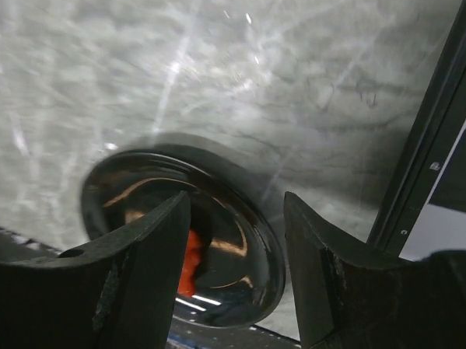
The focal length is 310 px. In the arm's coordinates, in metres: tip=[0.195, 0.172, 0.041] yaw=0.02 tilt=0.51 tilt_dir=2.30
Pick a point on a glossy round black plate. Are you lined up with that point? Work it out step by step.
Glossy round black plate: pixel (240, 271)
Where the gripper would land: (256, 170)
Error right in the picture ≈ -0.007 m
Error up in the picture ≈ -0.073 m
Picture right, in the arm's axes = (cos(yaw), sin(yaw)) = (cos(0.02), sin(0.02)) = (1.000, 0.020)
Picture up, in the arm's axes = (-sin(yaw), cos(yaw)) = (-0.020, 1.000)
Move = error right × picture right + error up × picture up = -0.007 × (1.000, 0.020) + (-0.073) × (-0.020, 1.000) = (-0.006, -0.073) m
New position = tip + move = (0.195, 0.172) + (-0.006, -0.073) = (0.189, 0.099) m
Length of the move = √((-0.006)² + (-0.073)²) = 0.073 m
Lined up (within 0.02 m)? 0.073 ≥ 0.02, so no
